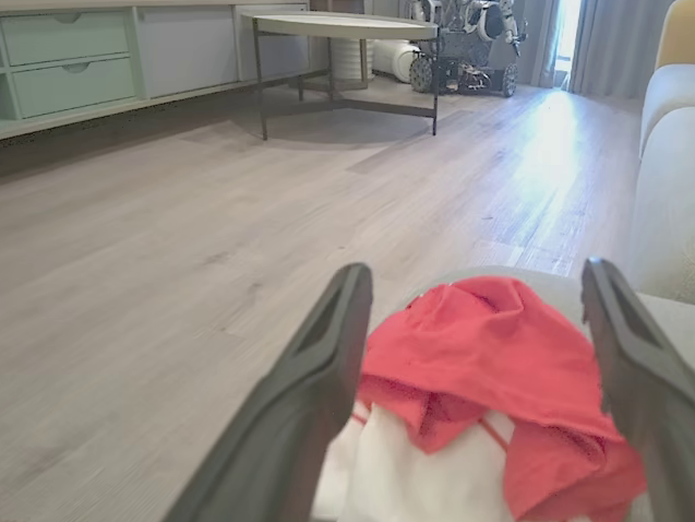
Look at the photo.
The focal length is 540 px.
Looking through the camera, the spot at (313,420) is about 8 cm away.
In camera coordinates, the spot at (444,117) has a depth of 266 cm.
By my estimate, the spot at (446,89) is 326 cm from the camera.
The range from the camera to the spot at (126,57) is 204 cm.
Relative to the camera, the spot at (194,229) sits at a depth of 152 cm.
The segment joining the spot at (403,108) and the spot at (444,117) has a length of 34 cm.
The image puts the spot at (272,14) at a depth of 233 cm.
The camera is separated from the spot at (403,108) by 242 cm.
